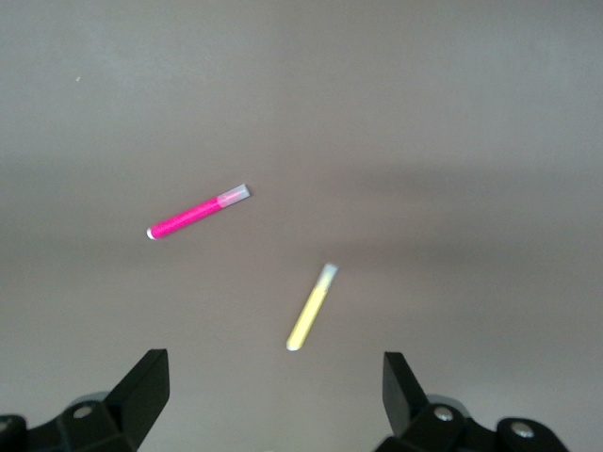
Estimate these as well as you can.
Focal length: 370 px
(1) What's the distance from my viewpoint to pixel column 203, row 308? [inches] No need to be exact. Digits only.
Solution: 19
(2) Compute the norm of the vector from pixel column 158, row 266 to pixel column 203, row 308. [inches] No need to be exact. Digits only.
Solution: 3
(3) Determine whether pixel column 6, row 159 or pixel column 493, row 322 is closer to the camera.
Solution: pixel column 6, row 159
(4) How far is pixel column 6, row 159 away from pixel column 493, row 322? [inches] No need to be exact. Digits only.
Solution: 25
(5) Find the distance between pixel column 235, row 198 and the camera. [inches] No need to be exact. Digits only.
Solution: 17
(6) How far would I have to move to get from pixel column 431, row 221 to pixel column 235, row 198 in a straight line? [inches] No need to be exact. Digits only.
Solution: 9
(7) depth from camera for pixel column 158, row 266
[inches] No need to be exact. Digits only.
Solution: 18
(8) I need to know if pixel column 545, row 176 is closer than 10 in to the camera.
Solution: No.
